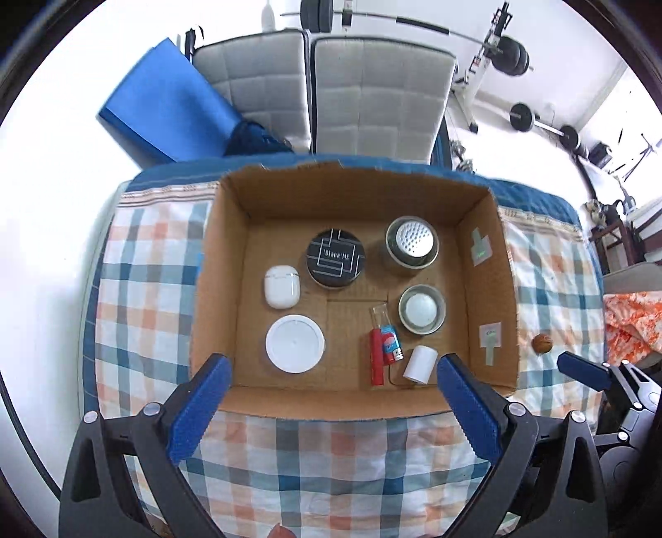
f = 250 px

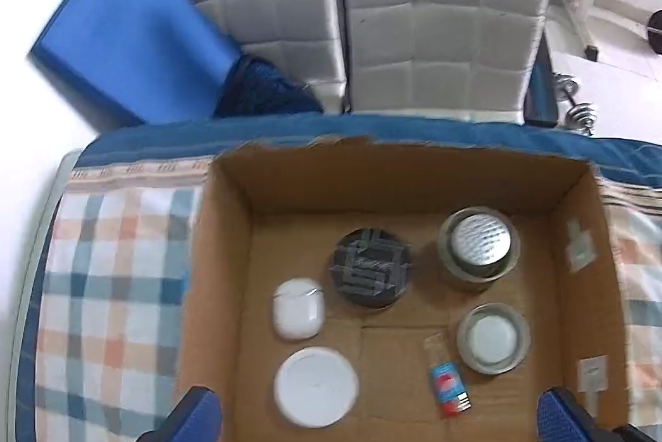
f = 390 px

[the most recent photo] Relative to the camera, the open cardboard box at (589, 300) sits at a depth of 0.308 meters.
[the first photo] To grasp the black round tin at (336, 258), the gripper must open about 0.073 meters.
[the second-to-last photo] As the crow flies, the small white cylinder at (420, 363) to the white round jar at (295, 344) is 0.148 meters.
